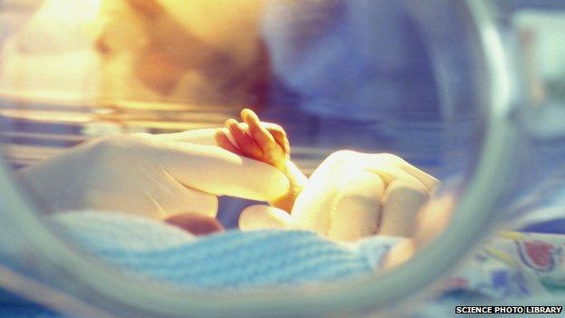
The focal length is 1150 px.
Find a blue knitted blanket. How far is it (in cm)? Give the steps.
Pixel: (219, 253)
Opposite edges: (53, 220), (379, 264)
Size in pixels = sqrt((379 - 53)^2 + (264 - 220)^2) = 329 px
Real size ≈ 18.0 cm
Distance from the camera = focal length * real size / size in pixels = 1150 * 18.0 / 329 = 62.9 cm
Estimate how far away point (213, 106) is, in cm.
81.7
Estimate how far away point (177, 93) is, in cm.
82.0
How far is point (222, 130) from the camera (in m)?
0.793
